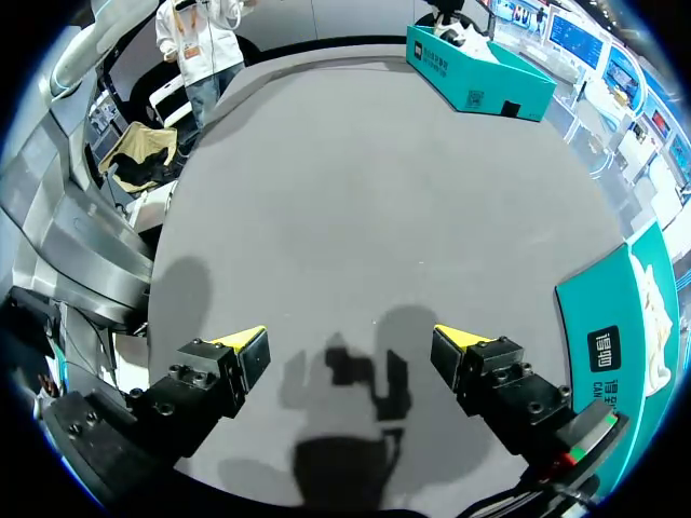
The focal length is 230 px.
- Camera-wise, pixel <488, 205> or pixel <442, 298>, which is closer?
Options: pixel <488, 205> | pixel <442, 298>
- pixel <442, 298>
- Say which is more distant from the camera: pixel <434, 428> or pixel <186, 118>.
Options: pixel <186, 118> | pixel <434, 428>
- pixel <186, 118>
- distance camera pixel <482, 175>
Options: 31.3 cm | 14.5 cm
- 31.3 cm
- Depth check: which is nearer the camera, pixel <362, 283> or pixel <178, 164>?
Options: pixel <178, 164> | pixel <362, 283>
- pixel <362, 283>
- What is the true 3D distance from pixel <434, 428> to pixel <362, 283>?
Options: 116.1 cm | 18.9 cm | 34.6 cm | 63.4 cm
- 18.9 cm
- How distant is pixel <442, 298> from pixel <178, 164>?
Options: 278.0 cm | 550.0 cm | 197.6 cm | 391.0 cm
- 197.6 cm
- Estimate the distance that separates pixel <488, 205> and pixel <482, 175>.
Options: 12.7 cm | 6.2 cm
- 6.2 cm
